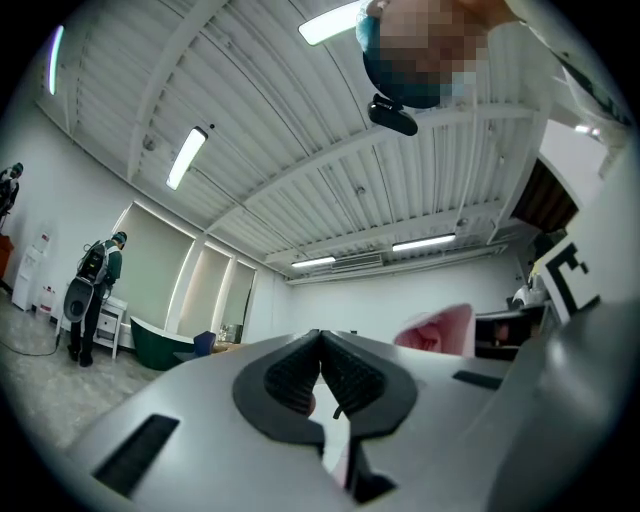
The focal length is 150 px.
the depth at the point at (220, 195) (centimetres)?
Approximately 221.3cm.
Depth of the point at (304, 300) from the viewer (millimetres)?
The point at (304, 300) sits about 4826mm away.
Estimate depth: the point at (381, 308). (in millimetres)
Around 3554mm.
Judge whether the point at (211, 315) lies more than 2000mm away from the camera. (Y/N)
Y.
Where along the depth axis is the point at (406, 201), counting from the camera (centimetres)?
It's roughly 211.1cm from the lens.
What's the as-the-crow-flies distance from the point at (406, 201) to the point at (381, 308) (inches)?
Straight line: 104.1in.
